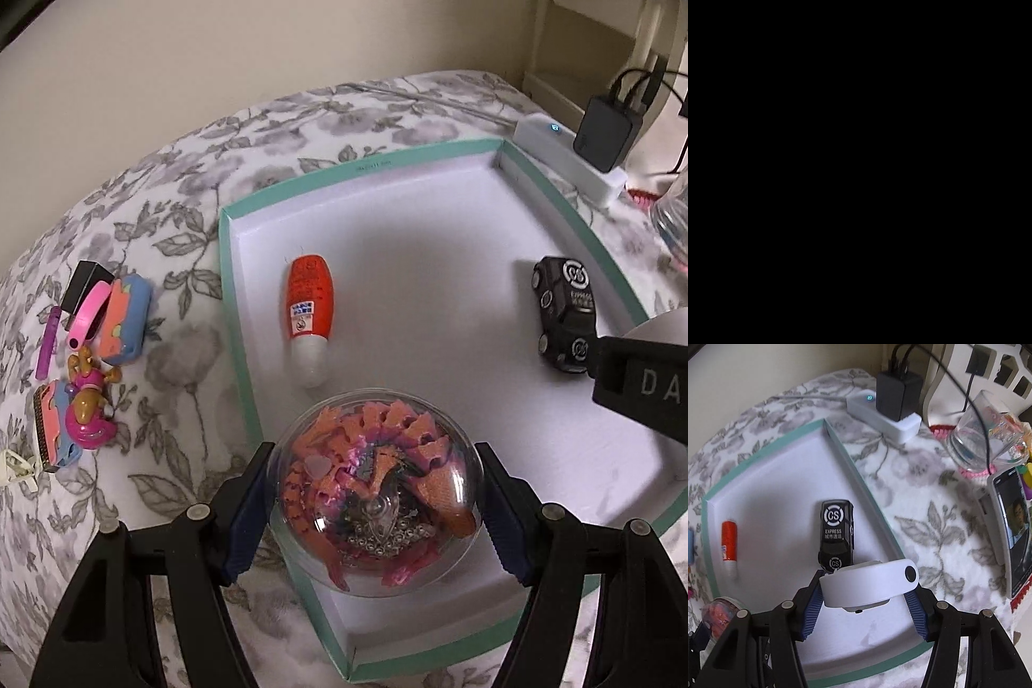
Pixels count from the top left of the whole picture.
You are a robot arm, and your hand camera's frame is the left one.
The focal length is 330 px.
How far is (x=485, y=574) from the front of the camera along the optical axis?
0.121 meters

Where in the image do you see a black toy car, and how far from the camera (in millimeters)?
(564, 313), 143 millimeters

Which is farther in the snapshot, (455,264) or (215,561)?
(455,264)

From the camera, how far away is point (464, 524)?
7.9cm

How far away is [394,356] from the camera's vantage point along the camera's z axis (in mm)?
175

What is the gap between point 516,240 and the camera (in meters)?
0.195

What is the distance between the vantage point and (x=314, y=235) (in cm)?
21.9

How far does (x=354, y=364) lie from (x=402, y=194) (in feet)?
0.456

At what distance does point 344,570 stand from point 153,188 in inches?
15.55

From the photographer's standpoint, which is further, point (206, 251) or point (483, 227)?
point (206, 251)

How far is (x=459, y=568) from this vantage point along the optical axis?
125 mm

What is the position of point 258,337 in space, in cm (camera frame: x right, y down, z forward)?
(-5.2, -0.4, 19.3)

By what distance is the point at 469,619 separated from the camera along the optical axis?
0.366 feet

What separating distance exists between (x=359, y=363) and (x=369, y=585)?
0.115 meters

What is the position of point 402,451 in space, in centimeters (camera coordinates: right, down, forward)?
(1.6, 3.0, 8.5)

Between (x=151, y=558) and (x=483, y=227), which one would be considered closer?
(x=151, y=558)

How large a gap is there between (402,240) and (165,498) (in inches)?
8.91

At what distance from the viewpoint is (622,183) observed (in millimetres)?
183
